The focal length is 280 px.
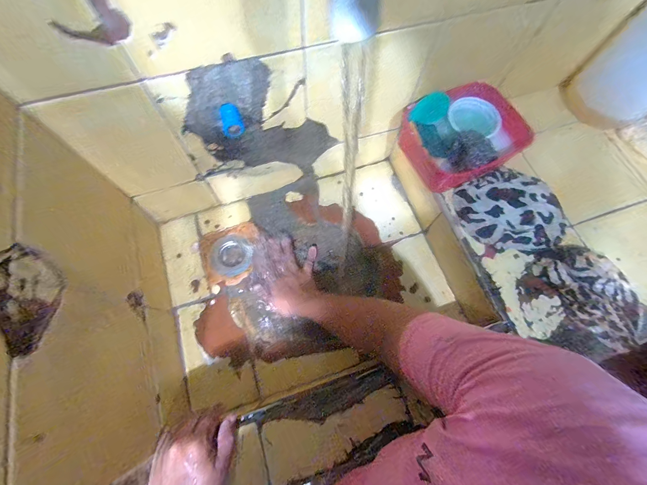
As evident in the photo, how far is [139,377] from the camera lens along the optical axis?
1.182 feet

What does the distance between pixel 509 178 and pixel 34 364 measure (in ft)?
2.198

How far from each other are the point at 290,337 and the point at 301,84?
41.1 cm

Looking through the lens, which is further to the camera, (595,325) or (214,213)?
(214,213)

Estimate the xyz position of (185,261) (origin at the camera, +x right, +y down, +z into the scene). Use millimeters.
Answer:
(-275, 39, 554)

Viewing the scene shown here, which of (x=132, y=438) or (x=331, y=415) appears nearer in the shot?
(x=132, y=438)

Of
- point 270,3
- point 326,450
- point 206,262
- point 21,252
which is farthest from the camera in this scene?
point 206,262

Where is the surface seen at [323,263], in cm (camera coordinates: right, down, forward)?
(0.0, 4.3, 56.5)

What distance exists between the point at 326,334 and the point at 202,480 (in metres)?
0.246

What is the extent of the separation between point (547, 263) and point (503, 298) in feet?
0.301

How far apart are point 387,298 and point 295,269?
7.36 inches

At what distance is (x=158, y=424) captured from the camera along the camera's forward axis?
36.3cm

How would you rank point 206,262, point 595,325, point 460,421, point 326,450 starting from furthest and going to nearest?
point 206,262
point 595,325
point 326,450
point 460,421

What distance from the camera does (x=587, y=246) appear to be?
46.7 cm

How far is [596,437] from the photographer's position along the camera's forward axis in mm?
150

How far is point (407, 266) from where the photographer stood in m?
0.555

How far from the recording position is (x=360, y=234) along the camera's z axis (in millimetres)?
584

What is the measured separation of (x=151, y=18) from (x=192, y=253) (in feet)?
1.269

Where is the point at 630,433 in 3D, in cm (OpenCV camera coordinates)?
(16.1, 10.0, 14.6)

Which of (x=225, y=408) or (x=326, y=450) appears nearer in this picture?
(x=326, y=450)

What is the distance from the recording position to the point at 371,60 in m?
0.400

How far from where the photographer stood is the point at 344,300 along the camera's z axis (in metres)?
0.525

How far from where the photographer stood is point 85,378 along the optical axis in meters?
0.282
